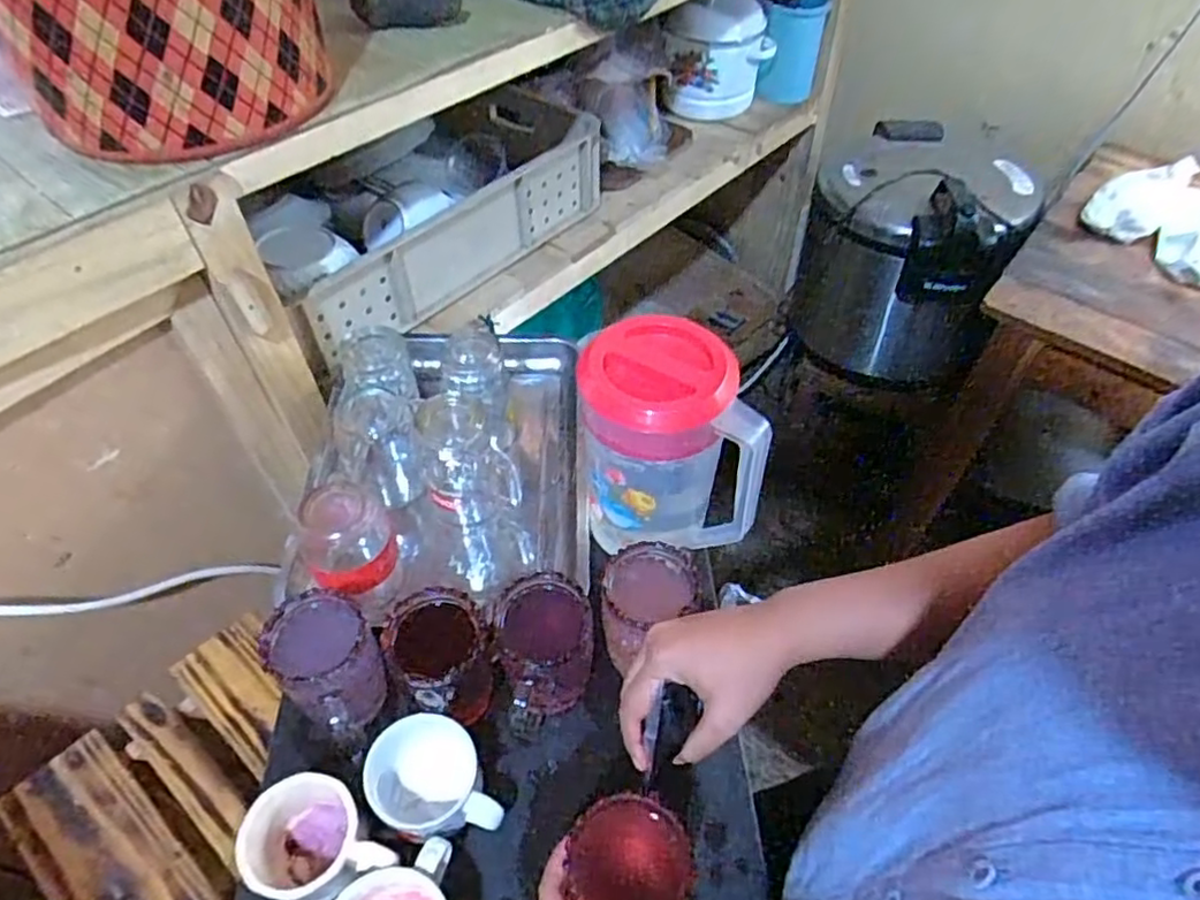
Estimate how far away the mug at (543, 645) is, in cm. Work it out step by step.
Opposite edges: (535, 574), (559, 715)
Real size ≈ 11.6 cm
Size in pixels = √((559 − 535)² + (715 − 574)²) = 143 px
Focal length ≈ 720 px
Depth = focal length × real size / size in pixels = 720 × 11.6 / 143 = 58.4 cm
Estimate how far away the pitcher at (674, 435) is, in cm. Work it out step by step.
Opposite edges: (677, 315), (677, 548)
Real size ≈ 20.7 cm
Size in pixels = 548 − 315 = 233 px
Depth = focal length × real size / size in pixels = 720 × 20.7 / 233 = 64.0 cm
